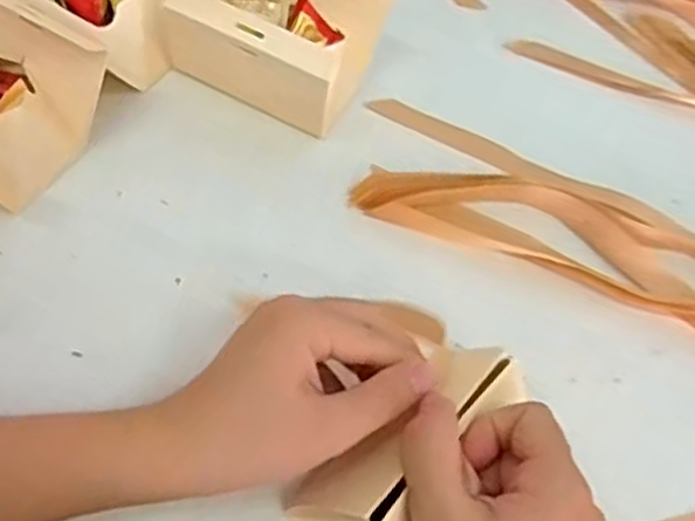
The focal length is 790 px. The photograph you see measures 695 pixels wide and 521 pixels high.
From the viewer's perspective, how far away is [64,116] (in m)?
0.51

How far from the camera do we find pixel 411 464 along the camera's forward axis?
0.38m

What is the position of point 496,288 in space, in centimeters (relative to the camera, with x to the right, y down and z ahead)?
(9.4, 1.9, 54.3)

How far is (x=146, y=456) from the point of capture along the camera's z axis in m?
0.36

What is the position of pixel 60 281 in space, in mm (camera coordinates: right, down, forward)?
(-178, 13, 469)

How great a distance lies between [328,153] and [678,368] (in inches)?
10.29

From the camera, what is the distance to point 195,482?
1.200ft

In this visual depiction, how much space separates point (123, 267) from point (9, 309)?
75 mm

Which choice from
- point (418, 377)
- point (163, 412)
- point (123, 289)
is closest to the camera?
point (163, 412)

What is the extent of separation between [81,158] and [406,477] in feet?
1.01

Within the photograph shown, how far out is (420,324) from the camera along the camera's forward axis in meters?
0.44

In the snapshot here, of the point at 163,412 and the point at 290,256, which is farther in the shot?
the point at 290,256

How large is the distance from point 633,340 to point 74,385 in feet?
1.15

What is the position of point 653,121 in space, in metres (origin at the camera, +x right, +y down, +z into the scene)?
(0.227, -0.105, 0.656)

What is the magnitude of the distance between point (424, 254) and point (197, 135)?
0.590 feet

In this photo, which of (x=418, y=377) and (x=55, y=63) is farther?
(x=55, y=63)

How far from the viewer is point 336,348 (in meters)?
0.39

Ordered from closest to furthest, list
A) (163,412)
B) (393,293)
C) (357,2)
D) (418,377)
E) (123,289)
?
1. (163,412)
2. (418,377)
3. (123,289)
4. (393,293)
5. (357,2)

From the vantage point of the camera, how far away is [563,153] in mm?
636

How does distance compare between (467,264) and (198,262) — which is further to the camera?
(467,264)

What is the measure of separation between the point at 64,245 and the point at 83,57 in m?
0.12

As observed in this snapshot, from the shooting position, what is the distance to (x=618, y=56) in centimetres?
70.8

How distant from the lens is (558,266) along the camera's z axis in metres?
0.56
